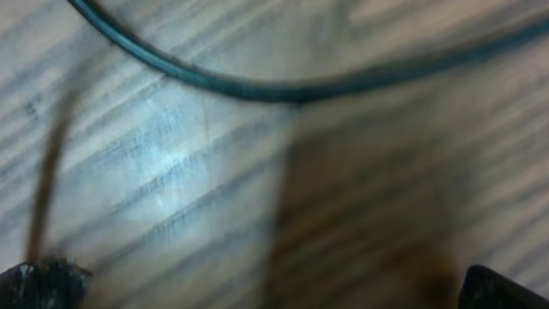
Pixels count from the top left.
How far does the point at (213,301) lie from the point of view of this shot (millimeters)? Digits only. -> 100
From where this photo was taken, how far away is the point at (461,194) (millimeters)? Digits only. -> 103
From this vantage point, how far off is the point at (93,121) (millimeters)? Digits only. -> 99
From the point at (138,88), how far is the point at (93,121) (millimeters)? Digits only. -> 14
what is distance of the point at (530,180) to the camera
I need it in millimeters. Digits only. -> 103
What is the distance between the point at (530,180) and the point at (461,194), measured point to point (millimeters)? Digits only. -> 18
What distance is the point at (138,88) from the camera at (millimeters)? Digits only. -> 100
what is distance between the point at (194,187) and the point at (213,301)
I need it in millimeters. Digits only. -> 28
